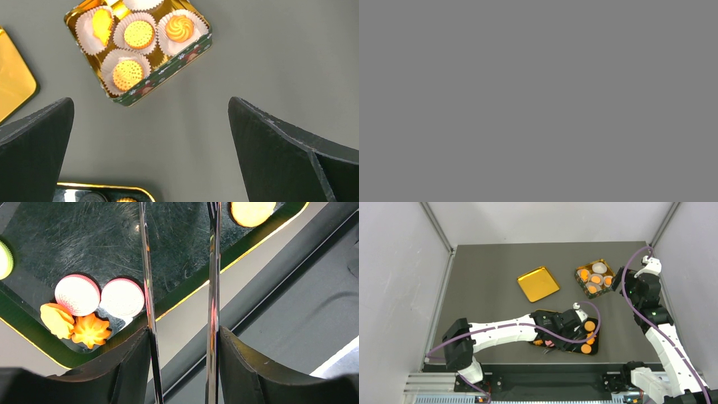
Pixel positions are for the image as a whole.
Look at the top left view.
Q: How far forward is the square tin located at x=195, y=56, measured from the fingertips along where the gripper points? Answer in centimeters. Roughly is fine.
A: 18
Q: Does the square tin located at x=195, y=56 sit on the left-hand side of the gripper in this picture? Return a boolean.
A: False
